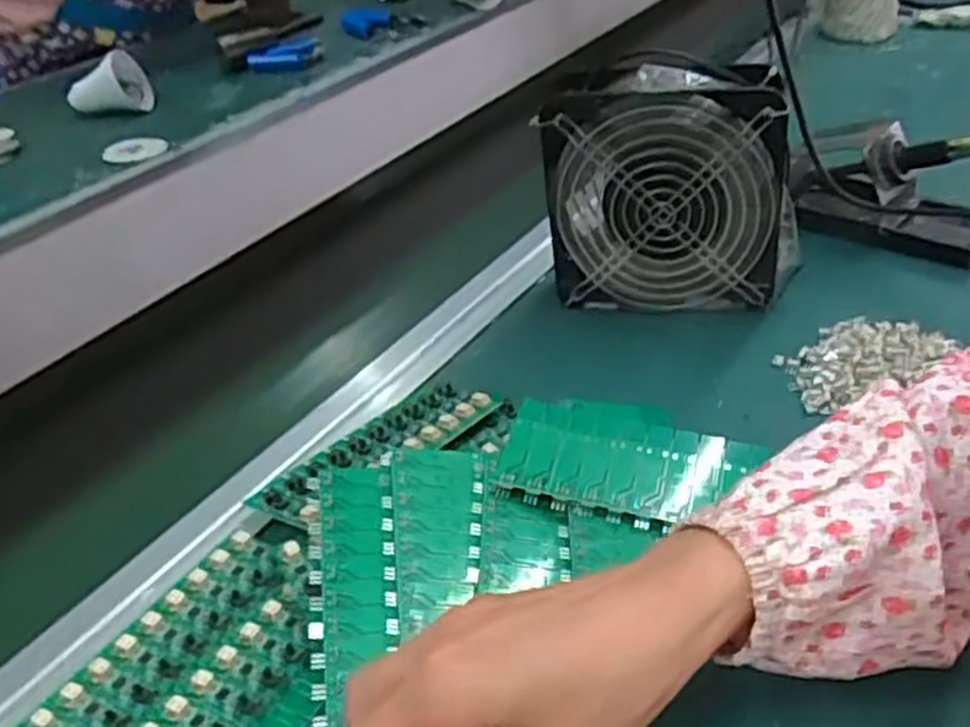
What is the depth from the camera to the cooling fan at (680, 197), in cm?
55.8
